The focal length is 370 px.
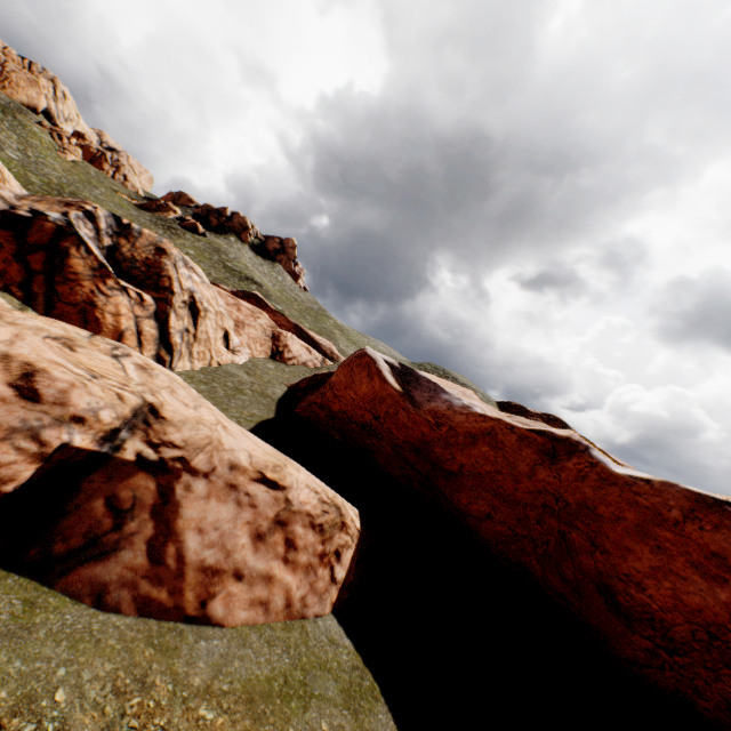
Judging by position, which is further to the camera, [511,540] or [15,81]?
[15,81]

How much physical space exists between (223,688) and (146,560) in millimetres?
2992

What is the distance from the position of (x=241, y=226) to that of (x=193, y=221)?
10264 mm

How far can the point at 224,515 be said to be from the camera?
9312 millimetres

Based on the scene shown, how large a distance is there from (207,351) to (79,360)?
1292 cm

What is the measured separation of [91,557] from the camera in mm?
7582

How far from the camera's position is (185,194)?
72375 mm

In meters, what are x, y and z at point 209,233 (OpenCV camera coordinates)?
(-27.41, -23.19, 64.25)

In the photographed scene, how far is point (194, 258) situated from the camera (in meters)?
48.5

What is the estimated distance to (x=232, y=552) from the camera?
904cm

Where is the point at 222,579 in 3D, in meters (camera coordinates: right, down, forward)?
(-3.38, 5.05, 8.62)

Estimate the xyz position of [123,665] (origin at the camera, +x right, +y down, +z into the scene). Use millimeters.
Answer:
(-4410, 5473, 6672)

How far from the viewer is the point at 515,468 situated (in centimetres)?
1557

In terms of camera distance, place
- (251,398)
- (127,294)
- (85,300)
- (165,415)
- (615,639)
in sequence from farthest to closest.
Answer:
(251,398) > (127,294) > (85,300) > (615,639) > (165,415)

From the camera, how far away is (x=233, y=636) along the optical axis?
8117 mm

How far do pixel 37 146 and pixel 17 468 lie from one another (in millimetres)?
65416

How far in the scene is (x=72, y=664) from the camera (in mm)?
6289

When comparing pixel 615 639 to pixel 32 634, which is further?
pixel 615 639

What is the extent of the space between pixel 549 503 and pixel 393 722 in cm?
1000

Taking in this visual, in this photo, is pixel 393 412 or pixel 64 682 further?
pixel 393 412

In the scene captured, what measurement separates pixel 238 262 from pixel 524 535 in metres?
56.6

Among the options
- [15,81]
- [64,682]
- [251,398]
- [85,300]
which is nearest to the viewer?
[64,682]

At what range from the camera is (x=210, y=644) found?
7.74 metres
